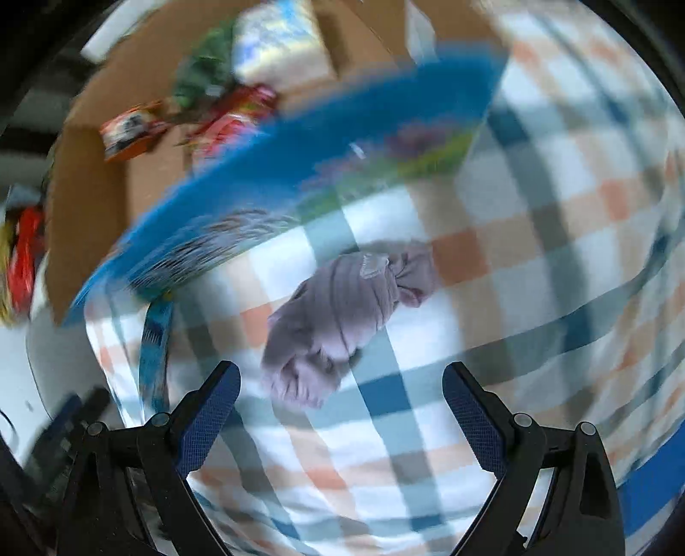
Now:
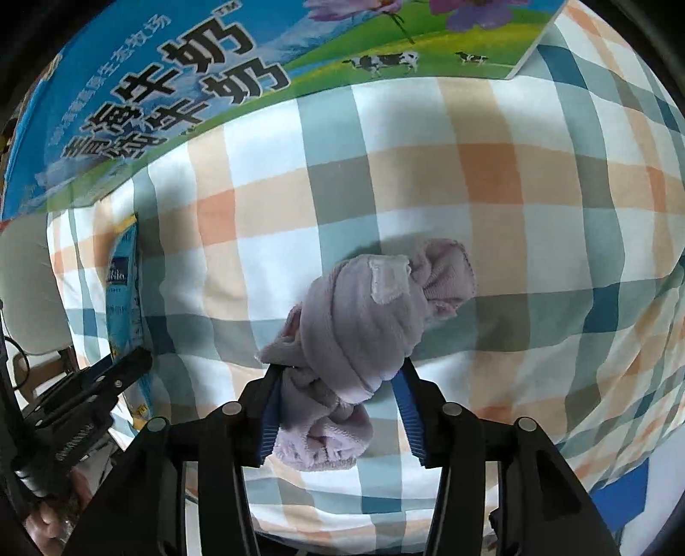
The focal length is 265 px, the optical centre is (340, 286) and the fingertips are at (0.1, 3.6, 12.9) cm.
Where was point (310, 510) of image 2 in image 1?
[370, 538]
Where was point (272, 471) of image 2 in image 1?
[329, 508]
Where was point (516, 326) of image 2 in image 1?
[502, 364]
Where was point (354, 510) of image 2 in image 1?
[408, 528]
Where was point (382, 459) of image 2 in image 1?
[421, 483]
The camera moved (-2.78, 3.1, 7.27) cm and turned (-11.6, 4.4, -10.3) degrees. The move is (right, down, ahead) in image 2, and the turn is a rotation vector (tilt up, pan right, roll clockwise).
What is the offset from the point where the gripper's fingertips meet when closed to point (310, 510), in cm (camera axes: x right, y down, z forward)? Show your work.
Match in image 1: (370, 538)
Lens distortion: too large to triangulate
Depth ≈ 16.7 cm
Right of the camera ≈ -2.6 cm
Down from the camera ≈ 19.6 cm
Offset = (right, down, depth) - fingertips = (-2.6, 19.6, 16.7) - (0.1, 3.6, 12.9) = (-2.7, 16.0, 3.8) cm
Between the fingers? no
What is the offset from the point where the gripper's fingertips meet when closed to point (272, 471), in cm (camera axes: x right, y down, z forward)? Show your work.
Match in image 1: (329, 508)
Lens distortion: too large to triangulate
Depth ≈ 16.3 cm
Right of the camera ≈ -5.3 cm
Down from the camera ≈ 14.4 cm
Offset = (right, down, depth) - fingertips = (-5.3, 14.4, 16.3) - (0.1, 3.6, 12.9) = (-5.4, 10.8, 3.4) cm
Between the fingers? no
